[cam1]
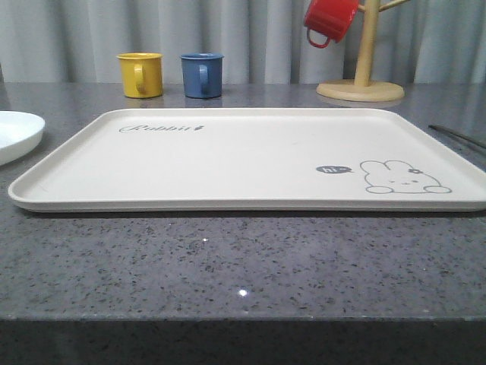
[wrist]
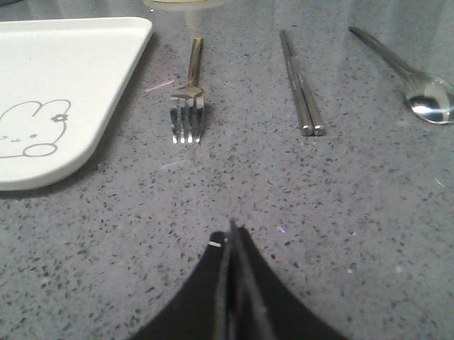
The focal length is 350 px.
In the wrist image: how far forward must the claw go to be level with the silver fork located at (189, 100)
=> The remaining forward travel before the fingers are even with the silver fork located at (189, 100) is 5.0 in.
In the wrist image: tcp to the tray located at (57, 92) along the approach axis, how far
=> Measured along the approach axis, the fingertips are short of the tray located at (57, 92) by 7.2 in.
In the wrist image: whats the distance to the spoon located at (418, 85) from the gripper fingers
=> The spoon located at (418, 85) sits 8.2 in from the gripper's fingertips.
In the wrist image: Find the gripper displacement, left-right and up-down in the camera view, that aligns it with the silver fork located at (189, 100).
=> To point right at the silver fork located at (189, 100), I need to shift 1.1 in left and 1.1 in up.
